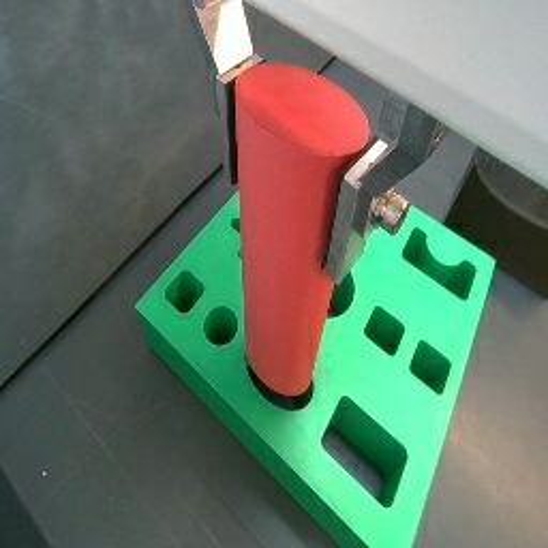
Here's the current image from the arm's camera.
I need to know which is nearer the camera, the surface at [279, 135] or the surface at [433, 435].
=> Pretty sure it's the surface at [279, 135].
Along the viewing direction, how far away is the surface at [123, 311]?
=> It's roughly 32.6 centimeters from the lens.
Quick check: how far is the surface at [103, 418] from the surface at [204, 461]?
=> roughly 9.0 centimeters
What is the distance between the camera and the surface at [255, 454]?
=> About 26.3 centimeters.
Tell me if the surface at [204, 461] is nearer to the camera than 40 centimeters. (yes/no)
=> yes
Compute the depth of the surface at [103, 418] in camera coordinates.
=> Estimated at 27.9 centimeters.
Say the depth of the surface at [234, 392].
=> About 24.2 centimeters from the camera.
